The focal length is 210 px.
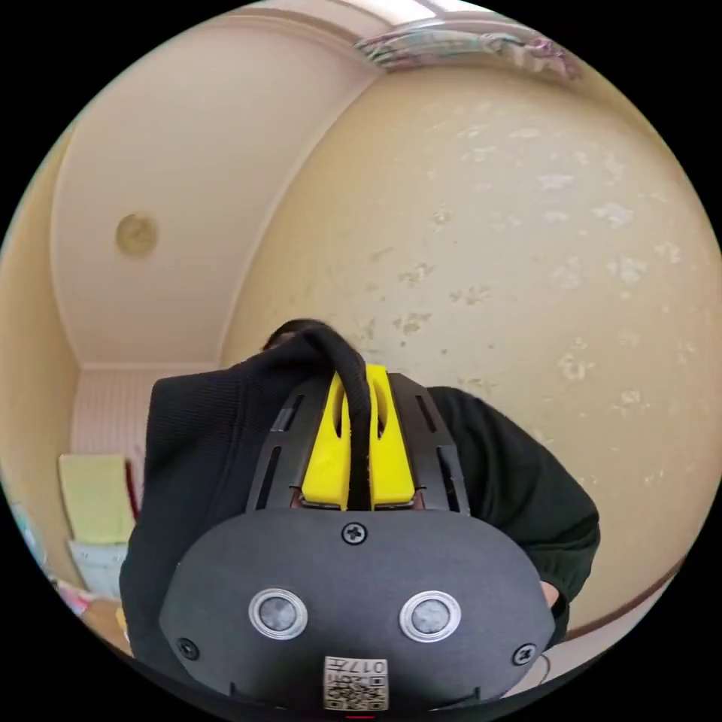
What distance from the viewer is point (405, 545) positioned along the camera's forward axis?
0.04 meters

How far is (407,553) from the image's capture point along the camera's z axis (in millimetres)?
42

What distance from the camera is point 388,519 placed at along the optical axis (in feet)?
0.16

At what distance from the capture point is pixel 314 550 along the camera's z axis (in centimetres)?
4.2
